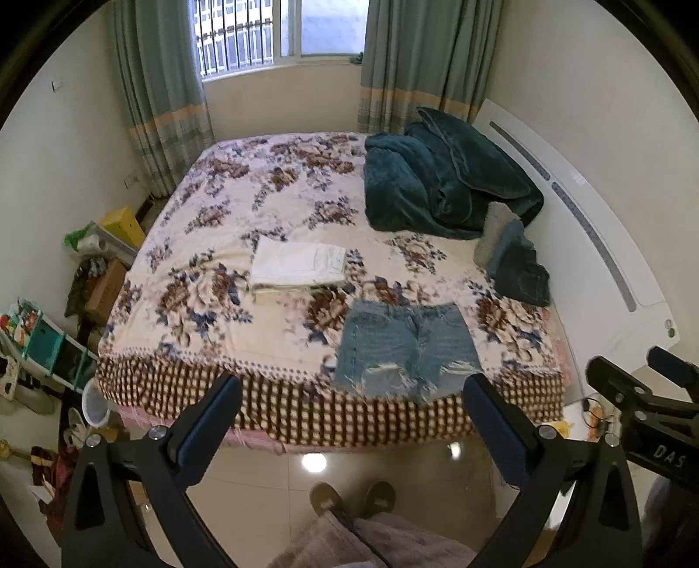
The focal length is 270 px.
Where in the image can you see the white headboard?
(581, 244)

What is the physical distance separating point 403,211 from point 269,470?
4.170 feet

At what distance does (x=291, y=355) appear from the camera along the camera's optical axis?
2.574 ft

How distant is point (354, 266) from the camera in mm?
999

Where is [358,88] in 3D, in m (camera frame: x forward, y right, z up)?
(1.517, 0.040, 1.518)

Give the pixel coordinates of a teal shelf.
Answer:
(47, 349)

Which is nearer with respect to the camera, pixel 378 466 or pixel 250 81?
pixel 378 466

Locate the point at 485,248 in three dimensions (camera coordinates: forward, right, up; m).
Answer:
(1.026, 0.564, 0.205)

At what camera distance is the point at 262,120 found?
5.556ft

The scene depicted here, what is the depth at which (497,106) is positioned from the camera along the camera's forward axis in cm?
128.5

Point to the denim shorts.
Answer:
[403, 347]

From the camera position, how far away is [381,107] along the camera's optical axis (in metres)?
1.600

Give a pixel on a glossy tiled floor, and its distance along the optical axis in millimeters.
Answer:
[261, 493], 906 millimeters

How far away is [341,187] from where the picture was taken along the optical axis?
1.266 metres

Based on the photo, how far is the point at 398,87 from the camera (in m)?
1.473

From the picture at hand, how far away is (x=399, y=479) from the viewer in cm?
99.3

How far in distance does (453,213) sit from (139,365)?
134.9 cm

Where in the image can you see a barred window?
(279, 31)

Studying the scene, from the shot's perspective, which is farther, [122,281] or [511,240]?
[122,281]

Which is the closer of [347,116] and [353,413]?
[353,413]

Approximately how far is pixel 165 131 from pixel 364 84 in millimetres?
1626

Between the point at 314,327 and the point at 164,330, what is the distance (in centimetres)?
56.5

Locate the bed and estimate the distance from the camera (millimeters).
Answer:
(209,315), 836 millimeters
